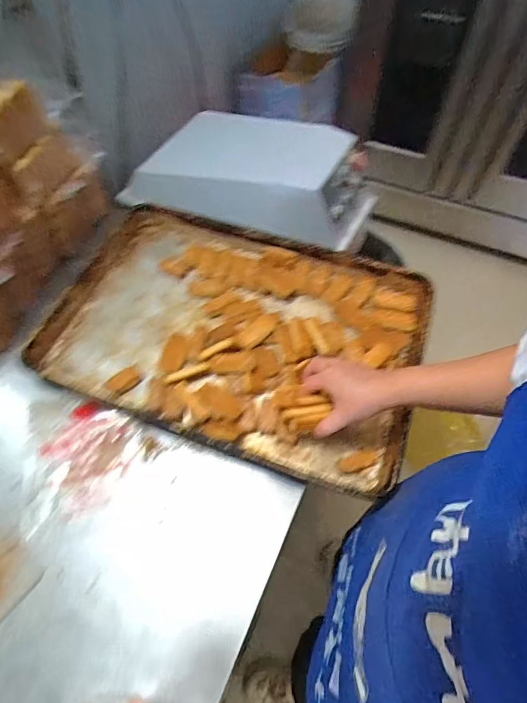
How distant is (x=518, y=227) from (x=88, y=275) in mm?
1768

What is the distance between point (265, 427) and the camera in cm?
60.6

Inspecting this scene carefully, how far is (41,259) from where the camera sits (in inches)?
31.19

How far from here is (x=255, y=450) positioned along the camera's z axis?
60.0 centimetres

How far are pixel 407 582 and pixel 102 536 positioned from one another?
0.39 meters

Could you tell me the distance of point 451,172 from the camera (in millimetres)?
1609

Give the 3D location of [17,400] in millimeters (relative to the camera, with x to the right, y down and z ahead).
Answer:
(-446, 88, 733)

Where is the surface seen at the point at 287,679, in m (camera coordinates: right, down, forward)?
(0.060, 0.840, 1.032)

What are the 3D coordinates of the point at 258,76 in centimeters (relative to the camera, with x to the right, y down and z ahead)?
(-1.7, -93.4, 137.1)

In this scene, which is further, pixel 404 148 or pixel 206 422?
pixel 404 148

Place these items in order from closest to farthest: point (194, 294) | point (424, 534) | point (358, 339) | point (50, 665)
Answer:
point (424, 534)
point (50, 665)
point (358, 339)
point (194, 294)

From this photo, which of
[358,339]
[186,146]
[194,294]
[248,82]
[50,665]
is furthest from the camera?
[248,82]

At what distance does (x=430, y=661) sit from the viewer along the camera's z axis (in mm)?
329

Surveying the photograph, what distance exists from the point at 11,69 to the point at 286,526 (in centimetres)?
114.4

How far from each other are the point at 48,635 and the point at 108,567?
0.09 m

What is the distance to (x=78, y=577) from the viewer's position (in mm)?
521

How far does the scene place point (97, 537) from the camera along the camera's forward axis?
0.55 metres

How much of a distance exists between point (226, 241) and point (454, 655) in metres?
0.70

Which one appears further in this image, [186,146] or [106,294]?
[186,146]

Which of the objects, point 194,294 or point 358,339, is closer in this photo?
point 358,339

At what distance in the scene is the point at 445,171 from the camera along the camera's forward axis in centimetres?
159.8

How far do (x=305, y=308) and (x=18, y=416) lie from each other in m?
0.56

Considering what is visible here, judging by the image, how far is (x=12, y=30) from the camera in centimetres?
81.4
